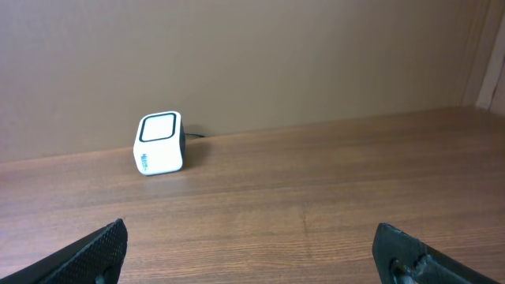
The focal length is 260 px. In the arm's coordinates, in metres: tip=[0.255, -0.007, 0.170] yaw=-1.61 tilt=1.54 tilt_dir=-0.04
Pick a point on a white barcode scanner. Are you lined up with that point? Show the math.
White barcode scanner: at (160, 140)
Spot straight below the gripper: below the picture
Gap right in the picture ≈ -0.190 m
Gap up in the picture ≈ 0.370 m
Picture right, in the arm's axes = (cos(yaw), sin(yaw)) = (cos(-1.61), sin(-1.61)) = (-0.039, -0.999)
Picture up, in the arm's axes = (-sin(yaw), cos(yaw)) = (0.999, -0.039)
Move = gap right * picture right + gap up * picture up = -0.190 * (-0.039, -0.999) + 0.370 * (0.999, -0.039) = (0.377, 0.175) m
Target = tip + move = (0.255, -0.007) + (0.377, 0.175) = (0.632, 0.168) m
Length of the move = sqrt(0.377^2 + 0.175^2) = 0.416 m
Lined up (within 0.02 m)? 0.416 >= 0.02, so no
